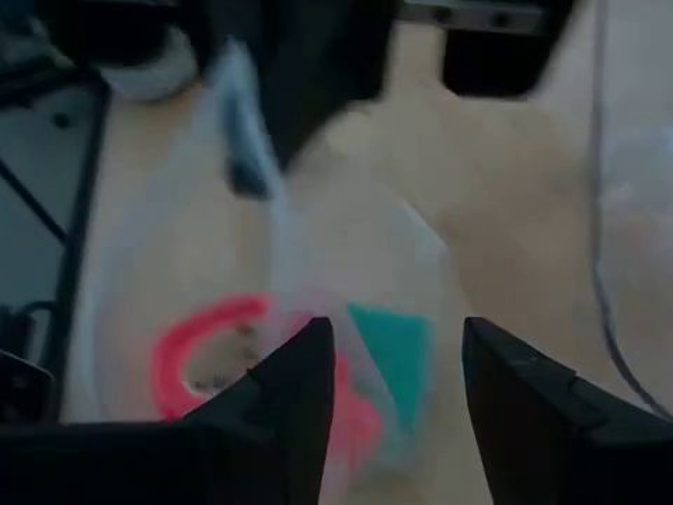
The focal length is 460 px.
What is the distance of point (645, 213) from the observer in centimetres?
25.5

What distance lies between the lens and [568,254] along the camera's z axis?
252 mm

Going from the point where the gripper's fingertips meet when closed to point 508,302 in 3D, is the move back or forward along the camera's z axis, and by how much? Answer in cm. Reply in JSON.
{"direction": "forward", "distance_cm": 13.5}

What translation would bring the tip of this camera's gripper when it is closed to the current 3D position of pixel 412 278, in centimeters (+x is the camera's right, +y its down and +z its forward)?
(3.1, -0.4, 15.9)

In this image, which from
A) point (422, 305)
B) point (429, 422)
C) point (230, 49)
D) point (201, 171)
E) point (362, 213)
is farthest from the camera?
point (201, 171)

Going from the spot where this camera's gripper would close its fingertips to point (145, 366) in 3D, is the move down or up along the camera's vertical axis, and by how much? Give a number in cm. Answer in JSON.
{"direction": "down", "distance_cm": 5.0}

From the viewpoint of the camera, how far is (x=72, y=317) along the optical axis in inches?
12.48

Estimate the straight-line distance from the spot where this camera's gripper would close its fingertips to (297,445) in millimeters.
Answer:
48

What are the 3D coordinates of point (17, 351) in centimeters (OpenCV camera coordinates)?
(-18.0, 5.6, 26.1)

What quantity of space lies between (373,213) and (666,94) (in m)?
0.223

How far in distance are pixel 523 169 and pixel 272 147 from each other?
232mm

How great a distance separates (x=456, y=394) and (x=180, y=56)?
40.0cm

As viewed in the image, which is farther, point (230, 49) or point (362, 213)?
point (362, 213)

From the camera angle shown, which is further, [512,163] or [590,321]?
[512,163]

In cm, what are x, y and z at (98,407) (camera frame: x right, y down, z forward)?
(-13.8, 9.0, 26.7)

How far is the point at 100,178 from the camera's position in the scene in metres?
0.412

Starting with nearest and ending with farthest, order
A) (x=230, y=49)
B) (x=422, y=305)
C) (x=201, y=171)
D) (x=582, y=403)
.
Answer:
(x=582, y=403)
(x=230, y=49)
(x=422, y=305)
(x=201, y=171)

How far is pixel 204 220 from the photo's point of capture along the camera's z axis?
343mm

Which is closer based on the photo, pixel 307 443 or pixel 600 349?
pixel 307 443

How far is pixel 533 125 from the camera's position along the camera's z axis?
0.321m

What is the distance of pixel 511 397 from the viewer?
0.243ft

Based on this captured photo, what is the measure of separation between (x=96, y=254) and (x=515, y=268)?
0.983 feet

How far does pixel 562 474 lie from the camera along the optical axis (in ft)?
0.197

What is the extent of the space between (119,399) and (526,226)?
0.857ft

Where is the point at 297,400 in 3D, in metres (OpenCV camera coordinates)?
(-0.006, 0.021, 0.066)

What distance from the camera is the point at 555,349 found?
0.729 ft

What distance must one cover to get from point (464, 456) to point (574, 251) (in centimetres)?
13.0
